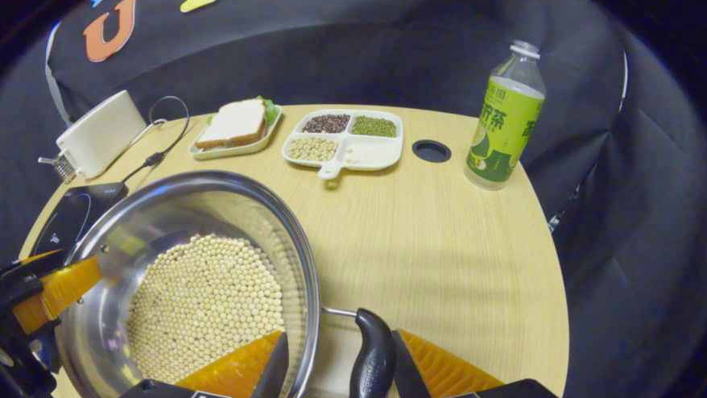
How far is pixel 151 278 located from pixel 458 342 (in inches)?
12.52

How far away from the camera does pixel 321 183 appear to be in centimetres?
31.9

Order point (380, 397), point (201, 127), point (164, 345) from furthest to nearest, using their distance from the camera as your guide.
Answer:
point (201, 127) > point (164, 345) > point (380, 397)

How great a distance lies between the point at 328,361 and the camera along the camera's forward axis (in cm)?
16.6

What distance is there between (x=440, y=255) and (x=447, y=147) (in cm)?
20.6

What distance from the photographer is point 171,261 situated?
225 mm

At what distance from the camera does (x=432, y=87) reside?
53.6 centimetres

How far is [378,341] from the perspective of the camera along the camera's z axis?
12.3cm

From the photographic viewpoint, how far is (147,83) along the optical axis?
51.1 centimetres

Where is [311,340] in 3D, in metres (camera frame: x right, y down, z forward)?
(-0.021, 0.080, 0.111)

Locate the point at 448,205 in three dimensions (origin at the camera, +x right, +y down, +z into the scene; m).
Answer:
(0.108, 0.006, 0.282)

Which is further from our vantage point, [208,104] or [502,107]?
[208,104]

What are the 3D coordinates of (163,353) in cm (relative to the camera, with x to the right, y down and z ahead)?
(-18.4, 16.0, 15.6)

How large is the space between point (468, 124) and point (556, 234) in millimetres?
674

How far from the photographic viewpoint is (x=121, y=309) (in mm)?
174

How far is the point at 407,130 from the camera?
0.40 meters

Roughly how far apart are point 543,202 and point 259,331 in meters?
0.85

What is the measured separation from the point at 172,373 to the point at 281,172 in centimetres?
30.2

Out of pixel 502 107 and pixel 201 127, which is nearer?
pixel 502 107

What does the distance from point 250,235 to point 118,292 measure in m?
0.18

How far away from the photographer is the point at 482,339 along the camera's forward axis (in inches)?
6.68

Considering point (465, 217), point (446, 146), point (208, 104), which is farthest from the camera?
point (208, 104)

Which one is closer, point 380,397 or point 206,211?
point 380,397
